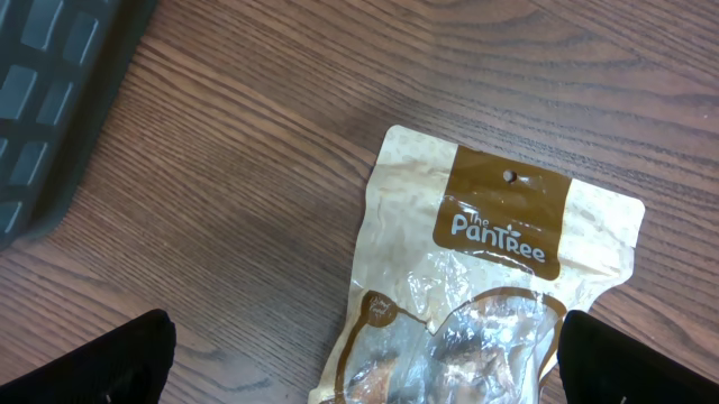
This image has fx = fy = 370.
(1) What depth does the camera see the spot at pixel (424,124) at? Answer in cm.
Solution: 22.3 cm from the camera.
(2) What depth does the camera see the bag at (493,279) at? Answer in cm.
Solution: 19.6 cm from the camera.
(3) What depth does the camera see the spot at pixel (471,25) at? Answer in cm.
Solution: 21.9 cm from the camera.
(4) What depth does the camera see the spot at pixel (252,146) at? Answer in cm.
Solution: 23.5 cm from the camera.
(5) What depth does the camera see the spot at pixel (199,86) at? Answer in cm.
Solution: 23.7 cm from the camera.
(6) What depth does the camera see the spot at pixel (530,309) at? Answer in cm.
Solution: 19.6 cm from the camera.
